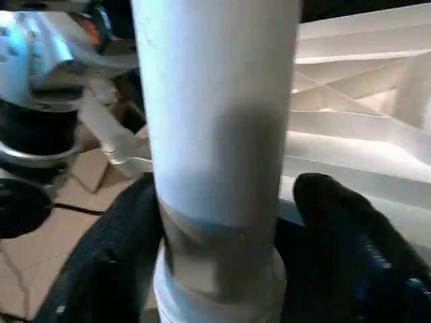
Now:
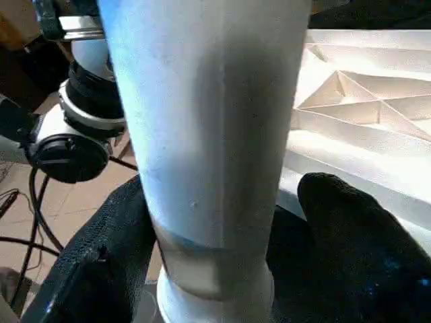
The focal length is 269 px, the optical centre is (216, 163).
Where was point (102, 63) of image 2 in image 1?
[25, 92]
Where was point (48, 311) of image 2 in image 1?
on the gripper
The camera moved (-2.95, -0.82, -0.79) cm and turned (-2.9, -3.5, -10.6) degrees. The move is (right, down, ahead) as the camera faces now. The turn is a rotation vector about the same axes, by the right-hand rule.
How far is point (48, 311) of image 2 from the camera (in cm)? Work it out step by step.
In image 1: it moves with the camera, so can't triangulate
Depth ≈ 5.3 cm
